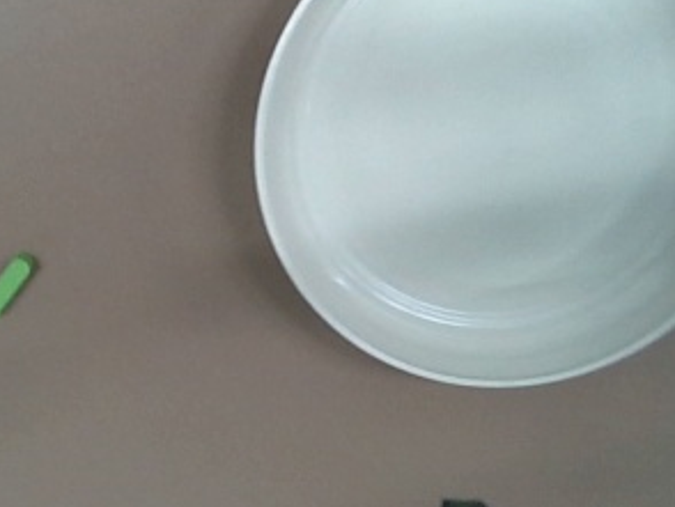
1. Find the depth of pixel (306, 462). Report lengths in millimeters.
Pixel (306, 462) sits about 407 millimeters away.
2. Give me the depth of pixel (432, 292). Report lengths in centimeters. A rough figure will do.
Maybe 38 centimeters.
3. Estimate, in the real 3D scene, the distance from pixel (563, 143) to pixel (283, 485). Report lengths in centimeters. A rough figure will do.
Best guess: 19 centimeters.
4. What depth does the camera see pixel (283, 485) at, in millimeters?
Its depth is about 410 millimeters.
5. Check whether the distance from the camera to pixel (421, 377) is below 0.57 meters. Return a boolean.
true
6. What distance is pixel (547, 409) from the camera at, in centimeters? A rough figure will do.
Approximately 41 centimeters.
